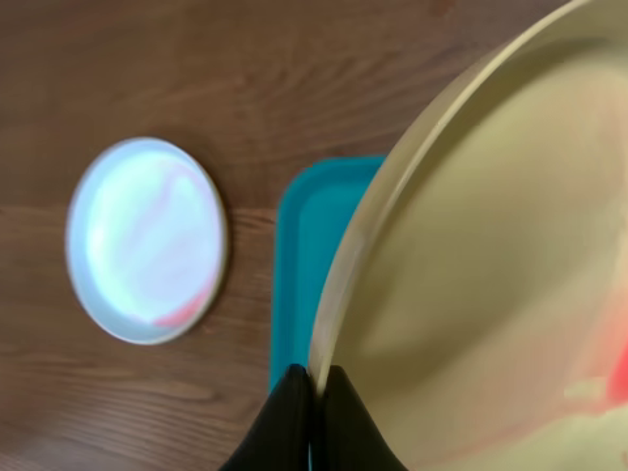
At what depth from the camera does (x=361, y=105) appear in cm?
33.8

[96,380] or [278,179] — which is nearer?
[278,179]

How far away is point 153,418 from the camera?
39.8cm

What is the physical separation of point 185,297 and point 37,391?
0.24 m

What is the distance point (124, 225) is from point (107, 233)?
2.1cm

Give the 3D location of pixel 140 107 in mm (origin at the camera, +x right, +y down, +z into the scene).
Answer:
(-178, -131, 435)

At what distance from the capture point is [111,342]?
427 mm

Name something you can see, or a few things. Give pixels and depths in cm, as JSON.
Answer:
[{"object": "pale yellow-green plate", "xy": [522, 262], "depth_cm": 13.9}]

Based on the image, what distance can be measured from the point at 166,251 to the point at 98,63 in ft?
0.78

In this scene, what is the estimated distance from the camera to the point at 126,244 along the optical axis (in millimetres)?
419

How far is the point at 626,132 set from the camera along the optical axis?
0.453 ft

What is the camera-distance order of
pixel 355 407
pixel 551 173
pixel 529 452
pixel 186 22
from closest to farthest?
pixel 355 407
pixel 551 173
pixel 529 452
pixel 186 22

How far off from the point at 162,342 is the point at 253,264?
10.8 centimetres

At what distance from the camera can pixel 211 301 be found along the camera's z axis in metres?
0.37

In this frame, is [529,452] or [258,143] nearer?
[529,452]

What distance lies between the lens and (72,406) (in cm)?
44.4

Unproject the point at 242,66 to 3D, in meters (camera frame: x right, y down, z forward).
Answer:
(-0.065, -0.154, 0.387)

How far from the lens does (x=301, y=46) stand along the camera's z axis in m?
0.36
